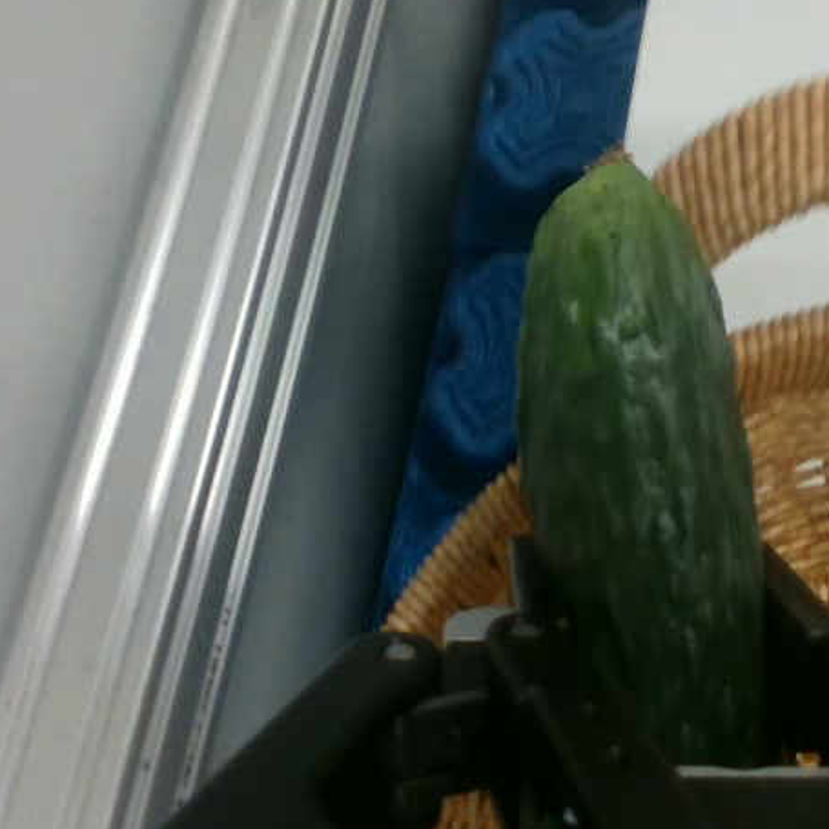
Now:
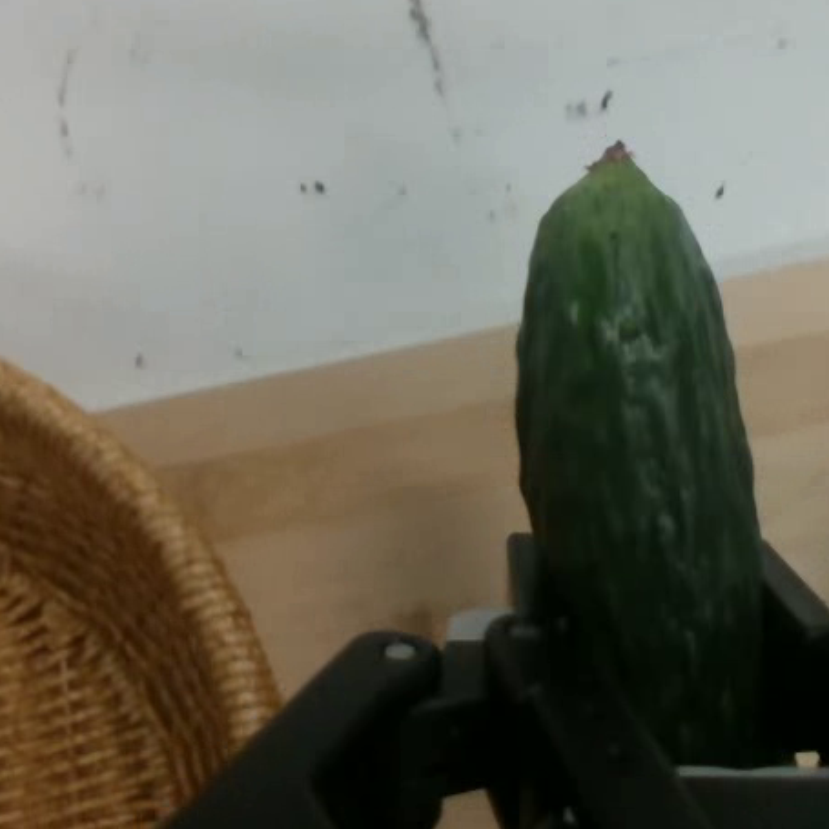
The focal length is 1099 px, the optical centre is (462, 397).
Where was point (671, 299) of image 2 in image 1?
moved
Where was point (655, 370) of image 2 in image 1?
moved
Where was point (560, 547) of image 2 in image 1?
moved
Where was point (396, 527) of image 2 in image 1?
out of view
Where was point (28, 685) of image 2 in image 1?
out of view
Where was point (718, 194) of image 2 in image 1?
out of view
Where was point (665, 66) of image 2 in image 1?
out of view
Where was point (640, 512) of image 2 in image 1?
moved
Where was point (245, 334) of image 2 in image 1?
out of view
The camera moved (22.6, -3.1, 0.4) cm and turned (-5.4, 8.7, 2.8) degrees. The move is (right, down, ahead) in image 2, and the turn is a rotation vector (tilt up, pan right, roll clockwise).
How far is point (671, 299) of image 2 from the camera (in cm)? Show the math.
Same point in image 1: it moved, so can't triangulate
Estimated depth ≈ 14.2 cm
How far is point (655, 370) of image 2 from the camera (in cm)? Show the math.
Same point in image 1: it moved, so can't triangulate
Estimated depth ≈ 14.0 cm
